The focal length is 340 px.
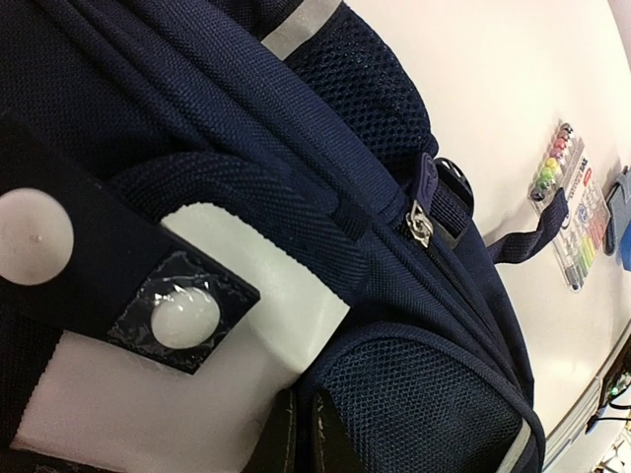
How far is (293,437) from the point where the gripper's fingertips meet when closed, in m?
0.027

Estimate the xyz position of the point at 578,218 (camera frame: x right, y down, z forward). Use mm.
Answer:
(259, -11, 248)

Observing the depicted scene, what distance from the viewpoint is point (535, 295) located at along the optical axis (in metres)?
0.251

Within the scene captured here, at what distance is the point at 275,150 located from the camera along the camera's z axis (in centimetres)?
10.2

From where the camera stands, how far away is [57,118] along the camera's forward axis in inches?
3.04

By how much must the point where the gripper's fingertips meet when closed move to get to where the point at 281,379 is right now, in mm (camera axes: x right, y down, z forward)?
(-8, -10, -6)

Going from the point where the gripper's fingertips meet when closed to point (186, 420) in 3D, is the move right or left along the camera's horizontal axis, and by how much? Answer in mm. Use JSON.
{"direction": "left", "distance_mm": 33}

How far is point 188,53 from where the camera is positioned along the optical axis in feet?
0.286

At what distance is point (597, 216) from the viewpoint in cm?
26.6

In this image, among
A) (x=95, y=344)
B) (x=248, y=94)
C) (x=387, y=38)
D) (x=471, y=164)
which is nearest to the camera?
(x=95, y=344)

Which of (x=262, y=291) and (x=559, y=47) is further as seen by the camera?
(x=559, y=47)

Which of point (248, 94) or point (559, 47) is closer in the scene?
point (248, 94)

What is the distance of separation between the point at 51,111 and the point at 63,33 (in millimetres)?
27

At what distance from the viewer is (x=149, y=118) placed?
0.290 feet

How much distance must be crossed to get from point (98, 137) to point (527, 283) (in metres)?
0.307

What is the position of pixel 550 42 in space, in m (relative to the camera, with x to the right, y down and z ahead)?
(0.236, -0.182, 0.230)

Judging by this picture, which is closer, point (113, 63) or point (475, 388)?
point (113, 63)

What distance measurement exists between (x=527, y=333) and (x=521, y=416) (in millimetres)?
184

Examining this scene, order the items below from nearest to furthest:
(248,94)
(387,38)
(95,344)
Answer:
(95,344) → (248,94) → (387,38)

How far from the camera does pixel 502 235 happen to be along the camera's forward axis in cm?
22.3

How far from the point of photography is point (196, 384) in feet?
0.260

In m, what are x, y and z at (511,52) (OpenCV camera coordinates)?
(0.165, -0.143, 0.211)

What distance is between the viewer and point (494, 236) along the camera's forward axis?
0.722 feet

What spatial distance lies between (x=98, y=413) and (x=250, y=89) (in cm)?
10.4

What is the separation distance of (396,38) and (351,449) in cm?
20.4

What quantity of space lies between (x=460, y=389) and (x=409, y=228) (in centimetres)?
6.3

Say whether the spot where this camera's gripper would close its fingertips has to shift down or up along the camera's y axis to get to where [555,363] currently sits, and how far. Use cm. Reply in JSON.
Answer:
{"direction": "down", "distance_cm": 10.0}
